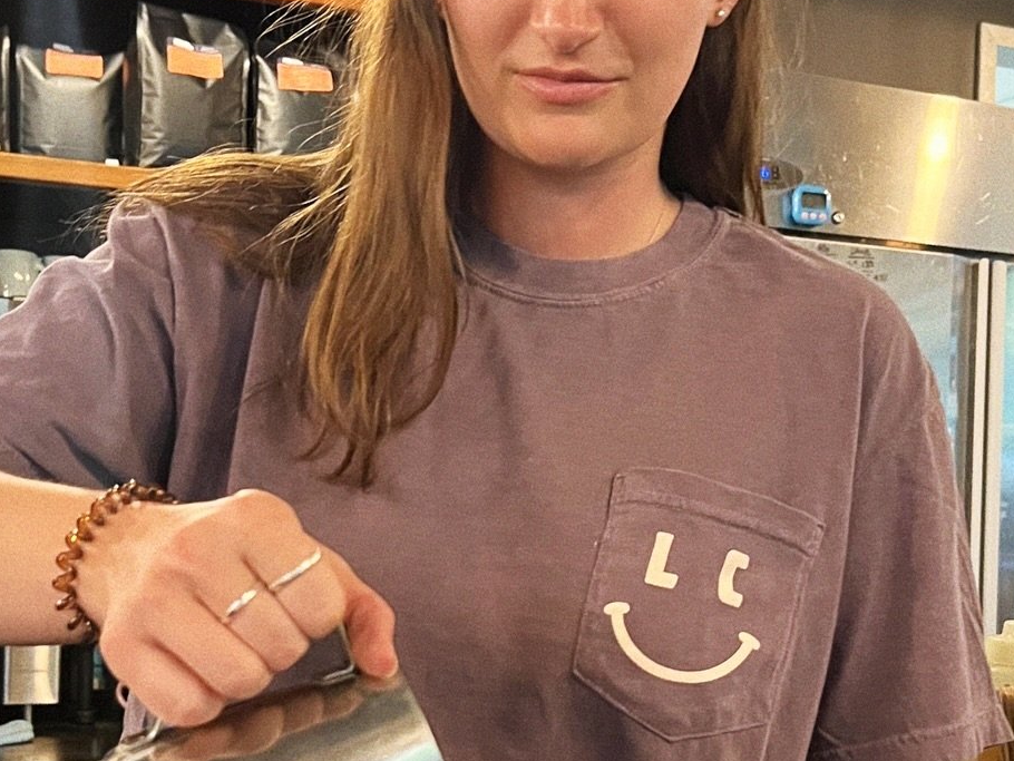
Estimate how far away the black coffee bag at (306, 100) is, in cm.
301.6
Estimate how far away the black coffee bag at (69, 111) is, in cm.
284.0
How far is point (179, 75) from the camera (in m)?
2.895
